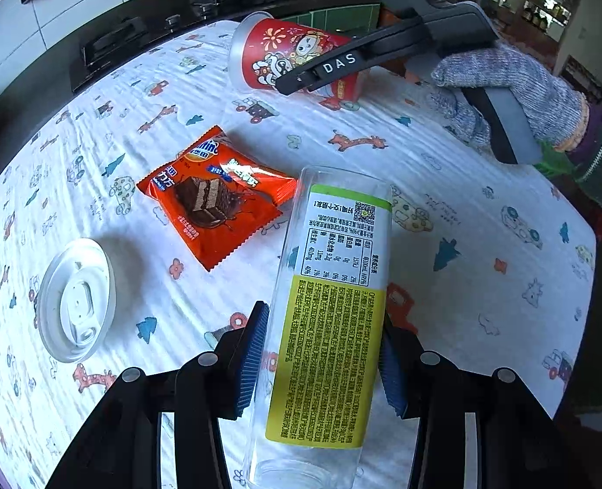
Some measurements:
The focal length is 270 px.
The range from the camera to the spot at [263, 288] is 0.163 m.
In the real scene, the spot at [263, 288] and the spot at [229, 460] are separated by 0.112 m, point to point.
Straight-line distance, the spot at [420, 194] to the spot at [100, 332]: 0.253 m.
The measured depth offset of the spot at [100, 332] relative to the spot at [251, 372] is 0.046 m.
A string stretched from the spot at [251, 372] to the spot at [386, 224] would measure 0.075 m.
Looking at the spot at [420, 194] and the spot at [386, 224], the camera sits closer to the spot at [386, 224].
